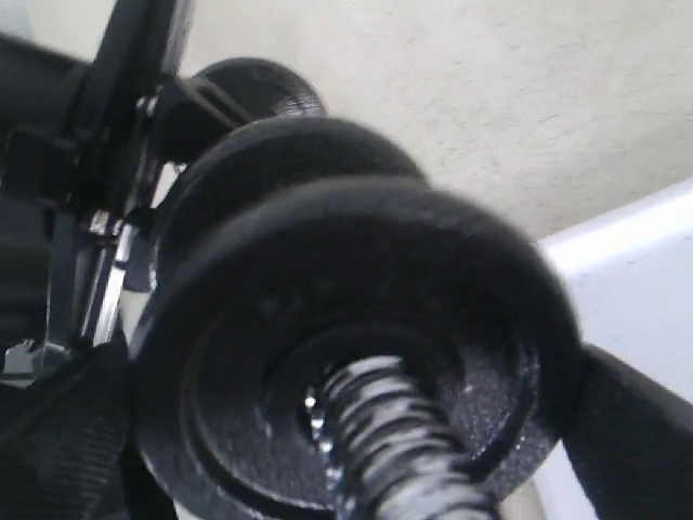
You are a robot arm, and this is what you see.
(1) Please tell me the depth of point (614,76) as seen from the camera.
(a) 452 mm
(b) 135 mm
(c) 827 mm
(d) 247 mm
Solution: d
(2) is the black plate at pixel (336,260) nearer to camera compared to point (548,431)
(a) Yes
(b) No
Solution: a
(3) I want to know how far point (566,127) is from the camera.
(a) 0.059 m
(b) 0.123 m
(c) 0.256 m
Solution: c
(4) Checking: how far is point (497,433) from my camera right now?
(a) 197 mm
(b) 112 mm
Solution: b
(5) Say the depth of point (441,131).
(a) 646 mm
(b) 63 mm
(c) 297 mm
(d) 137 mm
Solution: c
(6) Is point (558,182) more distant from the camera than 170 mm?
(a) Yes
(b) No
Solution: a
